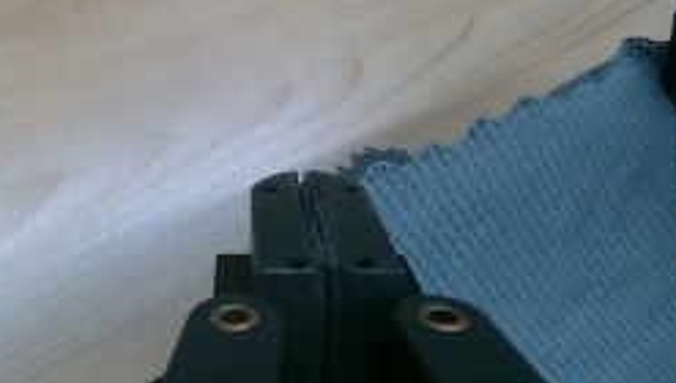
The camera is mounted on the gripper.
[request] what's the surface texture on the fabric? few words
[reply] quilted diamond-like grid
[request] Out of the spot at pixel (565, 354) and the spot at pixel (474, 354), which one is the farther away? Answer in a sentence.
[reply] The spot at pixel (565, 354) is further.
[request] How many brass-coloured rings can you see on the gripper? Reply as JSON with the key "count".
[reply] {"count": 2}
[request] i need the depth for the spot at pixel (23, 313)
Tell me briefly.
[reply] About 141 mm.
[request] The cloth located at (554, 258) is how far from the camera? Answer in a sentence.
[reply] I'd say 153 mm.
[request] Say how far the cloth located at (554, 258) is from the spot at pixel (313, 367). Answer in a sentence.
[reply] It's about 92 mm.
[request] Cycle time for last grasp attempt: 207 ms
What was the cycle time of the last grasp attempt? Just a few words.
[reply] 207 ms
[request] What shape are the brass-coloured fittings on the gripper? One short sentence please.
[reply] They are round rings with a hole in the middle.
